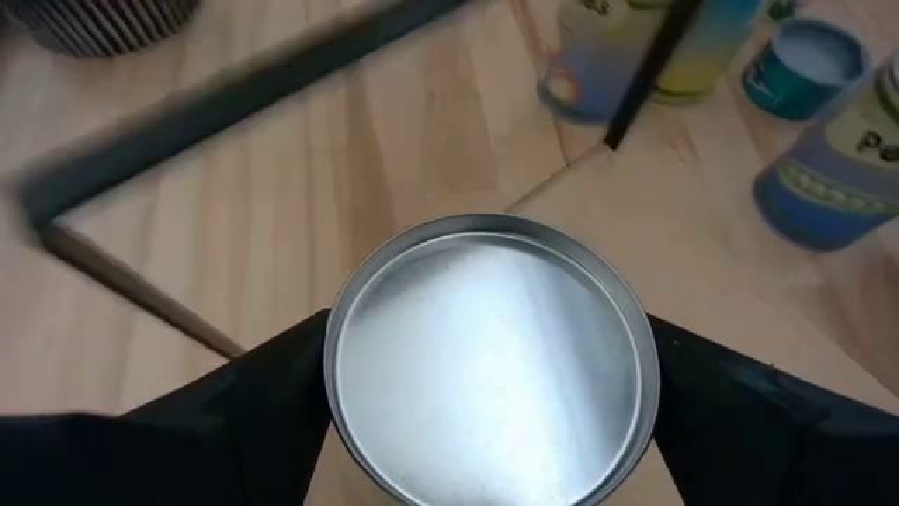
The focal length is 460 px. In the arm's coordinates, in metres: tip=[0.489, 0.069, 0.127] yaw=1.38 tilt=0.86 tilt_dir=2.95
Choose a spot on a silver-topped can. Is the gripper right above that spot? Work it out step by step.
Silver-topped can: pixel (492, 357)
Spot straight below the gripper: (494, 336)
Gap right in the image: about -0.002 m
Gap up in the image: about -0.010 m
Image right, in the arm's axes = (cos(yaw), sin(yaw)) = (cos(1.38), sin(1.38)) = (0.190, 0.982)
Image up, in the arm's axes = (-sin(yaw), cos(yaw)) = (-0.982, 0.190)
Move = gap right * image right + gap up * image up = -0.002 * (0.190, 0.982) + (-0.010) * (-0.982, 0.190) = (0.009, -0.004) m
Target = tip + move = (0.489, 0.069) + (0.009, -0.004) = (0.498, 0.065) m
Distance to move = sqrt(0.009^2 + (-0.004)^2) = 0.010 m
Lined up (within 0.02 m)? 0.010 < 0.02, so yes
